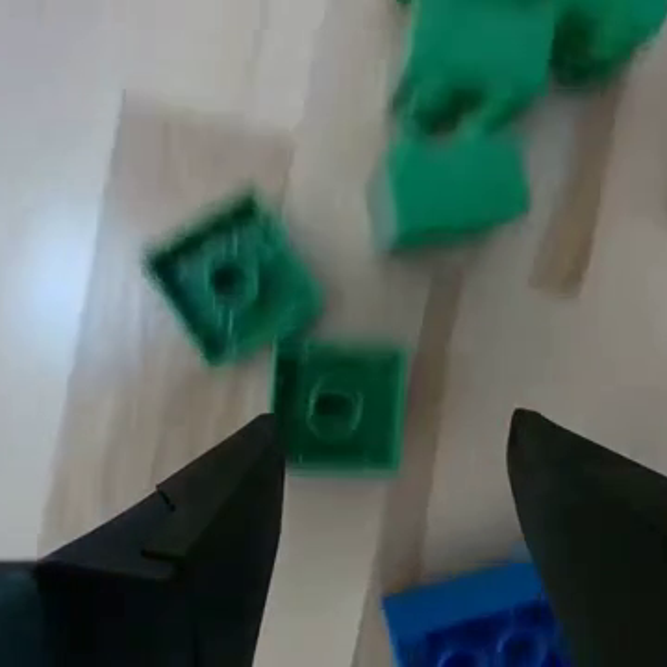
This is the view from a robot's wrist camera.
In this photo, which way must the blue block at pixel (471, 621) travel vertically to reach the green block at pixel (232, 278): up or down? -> Up.
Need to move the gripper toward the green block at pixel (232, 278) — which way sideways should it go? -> Left.
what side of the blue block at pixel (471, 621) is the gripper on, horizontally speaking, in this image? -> Left.
